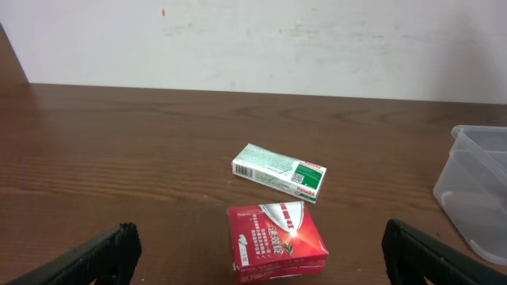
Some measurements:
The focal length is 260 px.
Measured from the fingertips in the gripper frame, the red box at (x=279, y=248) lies 22 mm right, 117 mm down and 96 mm forward.
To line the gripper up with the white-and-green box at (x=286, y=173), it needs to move 40 mm right.
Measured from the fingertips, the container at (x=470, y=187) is 304 mm away.
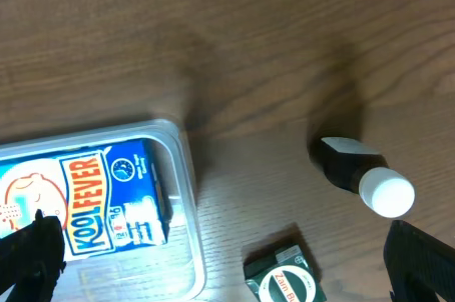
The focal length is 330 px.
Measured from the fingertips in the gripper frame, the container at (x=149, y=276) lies 79 mm left, 216 mm down and 173 mm forward.
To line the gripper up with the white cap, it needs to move 104 mm right.
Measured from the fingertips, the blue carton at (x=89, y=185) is 228 mm away.
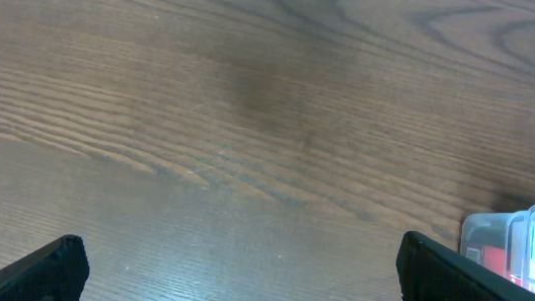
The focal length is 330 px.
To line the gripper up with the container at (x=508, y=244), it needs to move 248 mm right.
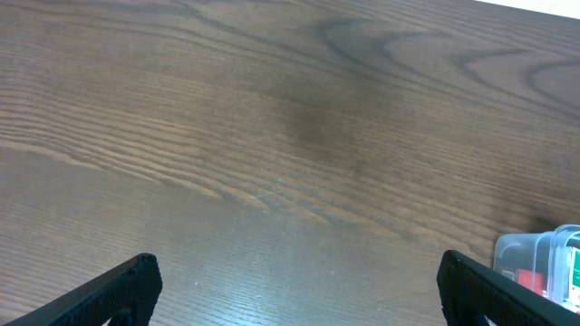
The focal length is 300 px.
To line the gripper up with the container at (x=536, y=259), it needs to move 250 mm right.
